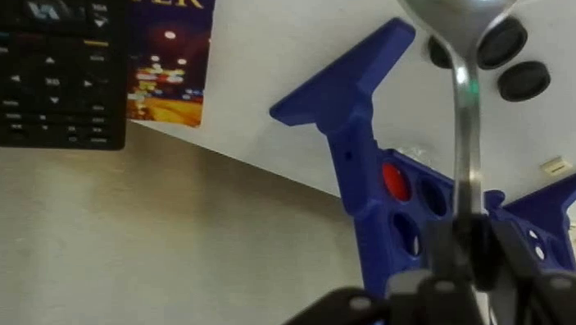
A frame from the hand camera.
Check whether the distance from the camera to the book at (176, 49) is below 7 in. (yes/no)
No
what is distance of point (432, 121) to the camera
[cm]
39.0 cm
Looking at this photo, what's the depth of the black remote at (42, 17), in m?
0.217 m
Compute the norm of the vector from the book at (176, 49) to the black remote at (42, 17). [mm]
65 mm
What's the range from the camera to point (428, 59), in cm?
33.5 cm
